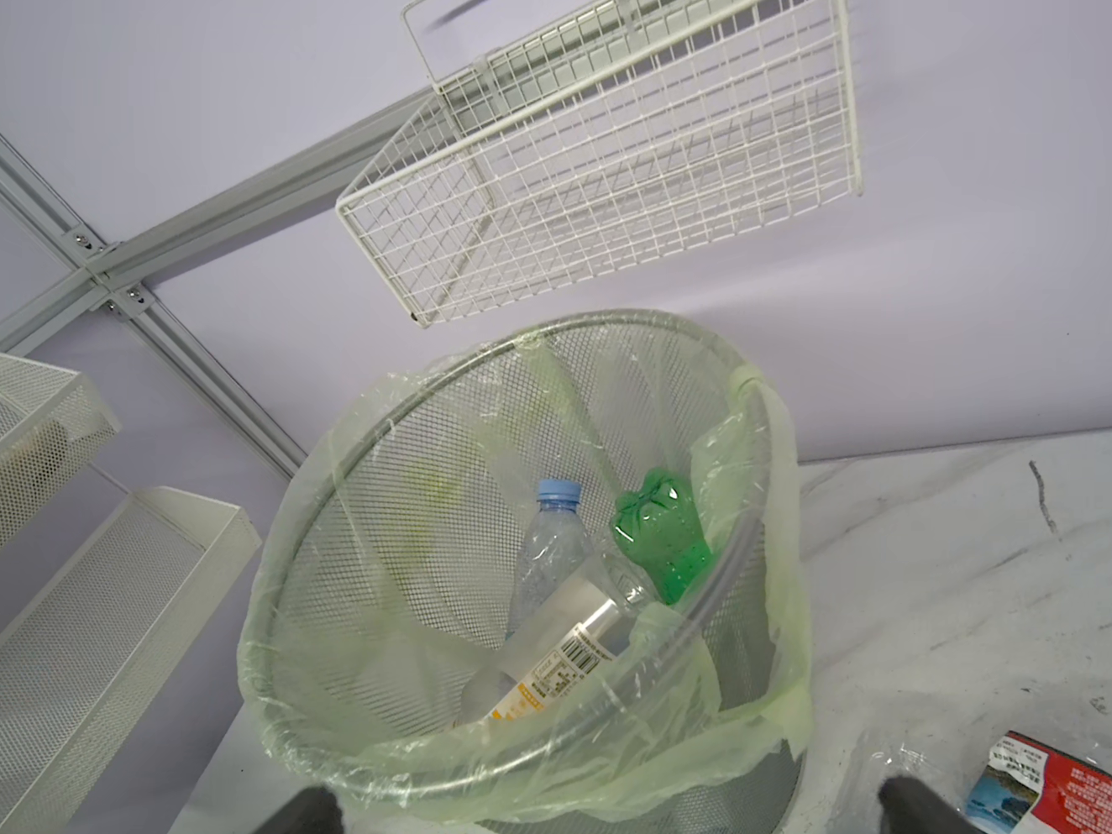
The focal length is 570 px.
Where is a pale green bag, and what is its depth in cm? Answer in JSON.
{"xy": [679, 765], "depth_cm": 19.5}
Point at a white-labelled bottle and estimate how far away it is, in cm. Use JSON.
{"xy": [560, 649], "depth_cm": 31.7}
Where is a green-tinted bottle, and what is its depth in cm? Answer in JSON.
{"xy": [663, 533], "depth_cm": 37.0}
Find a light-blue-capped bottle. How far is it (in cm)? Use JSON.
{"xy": [556, 546], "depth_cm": 43.0}
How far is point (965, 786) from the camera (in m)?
0.362
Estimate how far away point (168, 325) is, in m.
0.665
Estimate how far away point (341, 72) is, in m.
0.426
